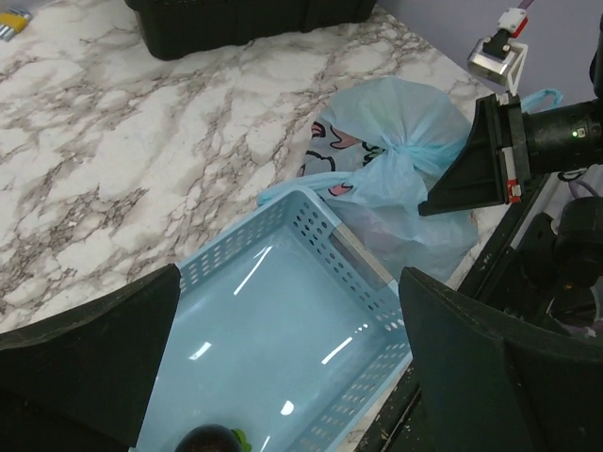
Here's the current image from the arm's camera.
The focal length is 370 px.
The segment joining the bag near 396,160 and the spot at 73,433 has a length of 348 millimetres.
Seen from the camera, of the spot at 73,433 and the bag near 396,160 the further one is the bag near 396,160.
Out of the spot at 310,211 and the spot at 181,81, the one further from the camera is the spot at 181,81.
